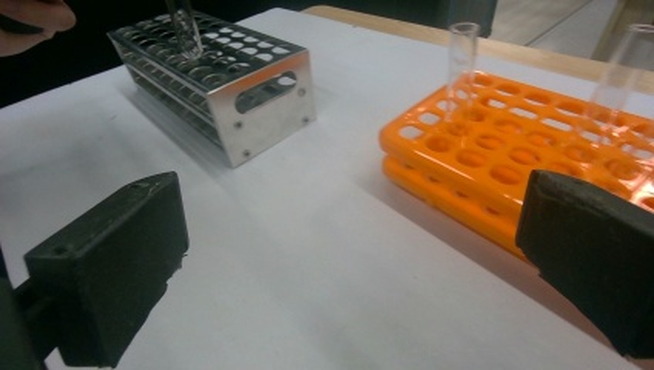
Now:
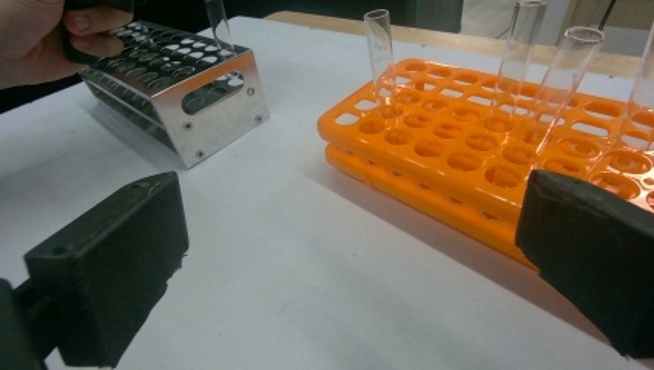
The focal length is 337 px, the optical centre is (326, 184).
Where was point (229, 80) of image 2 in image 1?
[278, 79]
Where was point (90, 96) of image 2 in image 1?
[129, 81]
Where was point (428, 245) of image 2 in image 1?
[493, 275]
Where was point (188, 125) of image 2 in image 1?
[239, 124]
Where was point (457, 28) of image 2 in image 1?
[487, 32]
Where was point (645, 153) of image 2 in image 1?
out of view
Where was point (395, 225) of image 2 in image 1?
[457, 249]
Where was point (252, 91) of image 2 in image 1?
[303, 92]
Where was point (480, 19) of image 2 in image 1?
[511, 23]
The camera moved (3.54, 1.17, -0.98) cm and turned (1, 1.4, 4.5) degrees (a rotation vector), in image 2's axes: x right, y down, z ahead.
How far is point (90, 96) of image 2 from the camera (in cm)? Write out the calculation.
Same point in image 1: (129, 81)
Lens distortion: small
Without the rotation = (129, 81) rotated by (-1, -1.4, -4.5) degrees = (111, 102)
Disparity in x = 111 - 90 = 21 px
Pixels from centre = 111 - 326 = -215 px
Depth = (focal length × move right - pixels from centre × move ahead) / disparity = (337 × 3.54 - (-215) × (-0.98)) / 21 = (1192.98 - 210.7) / 21 = 982.28 / 21 = 46.8 cm
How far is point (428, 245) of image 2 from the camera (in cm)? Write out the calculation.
Same point in image 1: (493, 275)
Lens distortion: small
Without the rotation = (493, 275) rotated by (-1, -1.4, -4.5) degrees = (490, 267)
Disparity in x = 490 - 428 = 62 px
Pixels from centre = 490 - 326 = 164 px
Depth = (focal length × move right - pixels from centre × move ahead) / disparity = (337 × 3.54 - 164 × (-0.98)) / 62 = (1192.98 - (-160.72)) / 62 = 1353.7 / 62 = 21.8 cm
